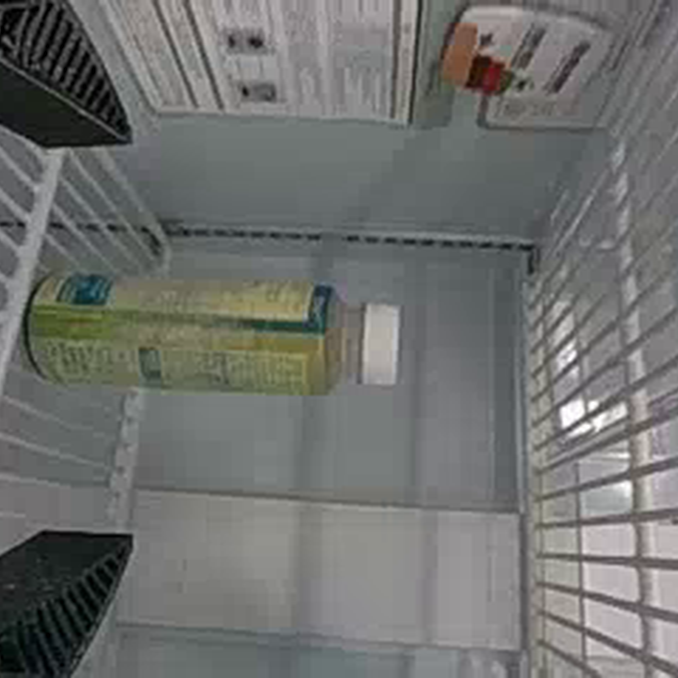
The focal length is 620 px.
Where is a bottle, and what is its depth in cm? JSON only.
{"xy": [207, 337], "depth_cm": 28.1}
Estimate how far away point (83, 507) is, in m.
0.396
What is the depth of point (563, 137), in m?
0.334
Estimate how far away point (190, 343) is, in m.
0.282
